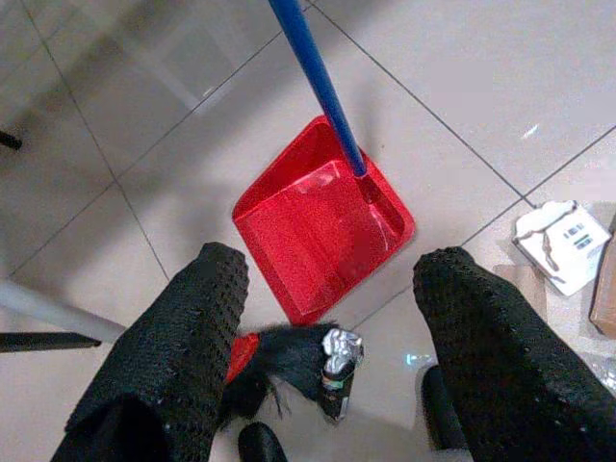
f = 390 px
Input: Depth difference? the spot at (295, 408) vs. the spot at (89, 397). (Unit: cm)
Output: about 55.8 cm
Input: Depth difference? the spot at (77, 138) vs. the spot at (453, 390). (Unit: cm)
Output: about 82.4 cm
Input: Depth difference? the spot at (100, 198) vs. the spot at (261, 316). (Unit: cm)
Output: about 19.1 cm
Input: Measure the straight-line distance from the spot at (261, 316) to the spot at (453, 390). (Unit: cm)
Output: about 60.0 cm
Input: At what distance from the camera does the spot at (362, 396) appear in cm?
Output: about 58.8 cm
